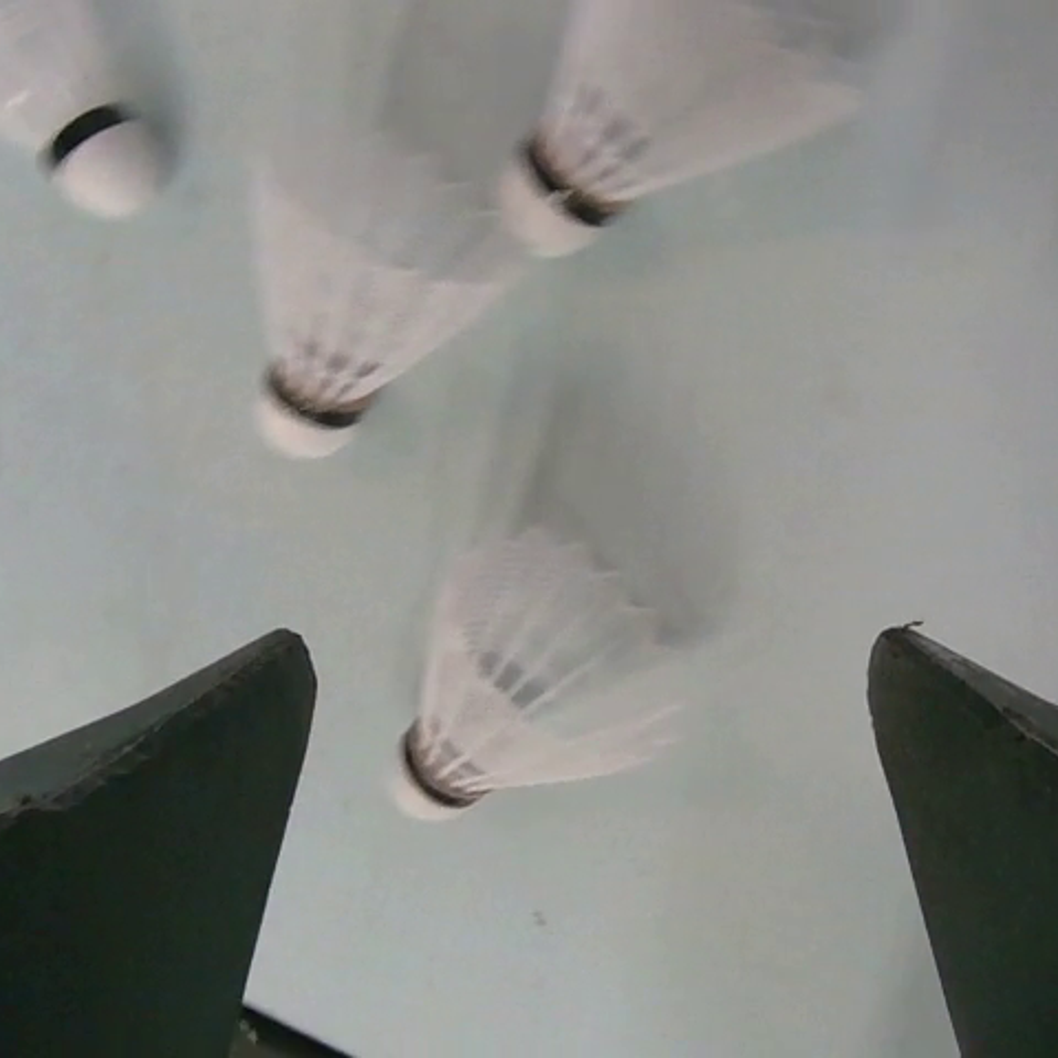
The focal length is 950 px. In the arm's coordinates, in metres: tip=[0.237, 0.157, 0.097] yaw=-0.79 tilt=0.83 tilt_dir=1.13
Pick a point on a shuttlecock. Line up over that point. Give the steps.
Shuttlecock: at (7, 56)
Spot straight below the gripper: (721, 562)
Gap right in the image ≈ -0.179 m
Gap up in the image ≈ 0.132 m
Image right, in the arm's axes = (cos(yaw), sin(yaw)) = (cos(-0.79), sin(-0.79)) = (0.704, -0.710)
Image up, in the arm's axes = (-sin(yaw), cos(yaw)) = (0.710, 0.704)
Move = gap right × image right + gap up × image up = -0.179 × (0.704, -0.710) + 0.132 × (0.710, 0.704) = (-0.032, 0.220) m
Target = tip + move = (0.237, 0.157) + (-0.032, 0.220) = (0.205, 0.377) m
Distance to move = √((-0.032)² + 0.220²) = 0.222 m
Lined up before the move (within 0.02 m)? 0.222 ≥ 0.02, so no
